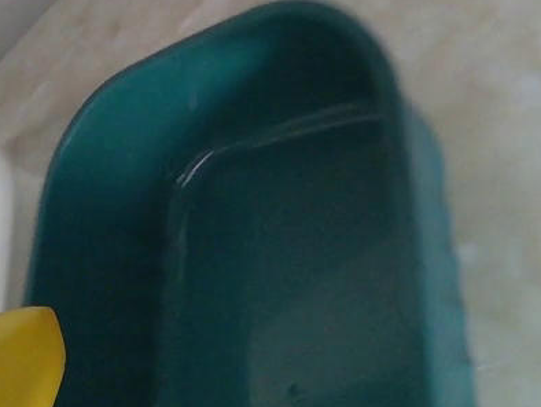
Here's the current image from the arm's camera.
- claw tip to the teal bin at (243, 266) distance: 5.7 inches
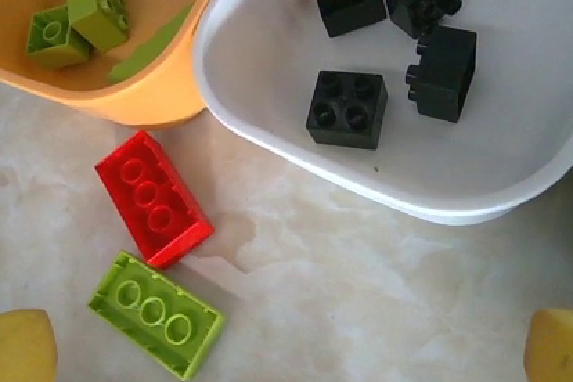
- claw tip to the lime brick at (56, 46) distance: 10.9 inches
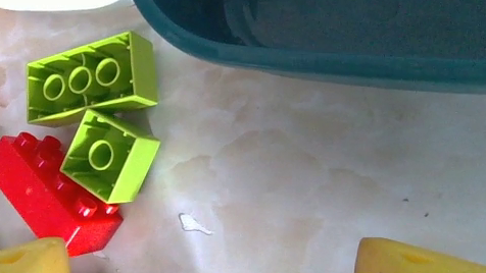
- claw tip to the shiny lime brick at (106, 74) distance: 4.7 inches
